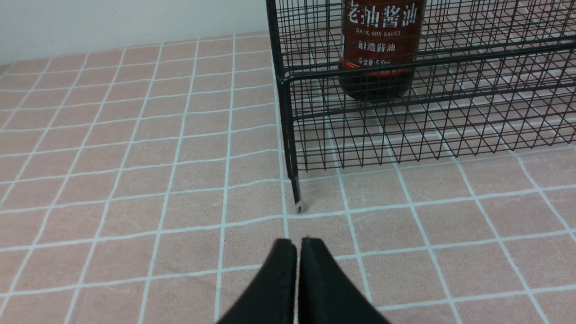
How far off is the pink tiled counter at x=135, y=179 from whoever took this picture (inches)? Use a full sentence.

The image puts the pink tiled counter at x=135, y=179 at a depth of 14.2 inches.

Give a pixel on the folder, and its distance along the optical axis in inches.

I don't see the folder anywhere in the frame.

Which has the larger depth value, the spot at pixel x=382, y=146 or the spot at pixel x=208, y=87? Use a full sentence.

Ranking the spot at pixel x=382, y=146 and the spot at pixel x=208, y=87 by depth, the farther comes out as the spot at pixel x=208, y=87.

